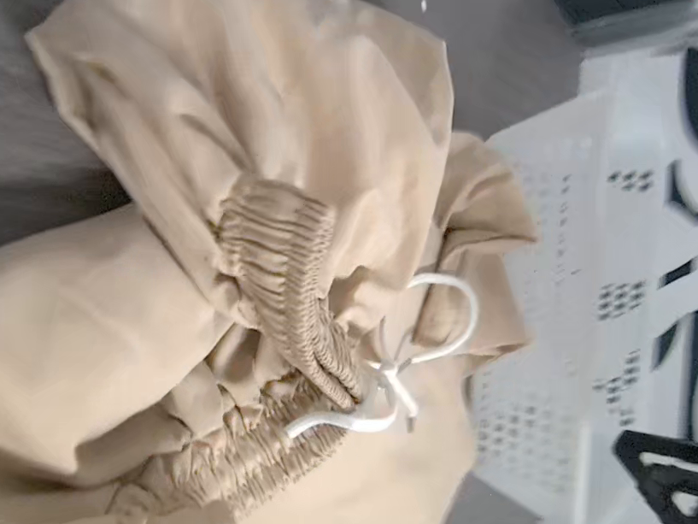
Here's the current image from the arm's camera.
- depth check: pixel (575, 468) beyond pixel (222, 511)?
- yes
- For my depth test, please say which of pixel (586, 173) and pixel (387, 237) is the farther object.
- pixel (586, 173)
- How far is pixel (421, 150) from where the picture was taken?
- ~11.3 inches
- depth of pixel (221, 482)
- ~9.0 inches
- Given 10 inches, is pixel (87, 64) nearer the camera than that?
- yes
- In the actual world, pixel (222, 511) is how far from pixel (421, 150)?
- ~7.0 inches
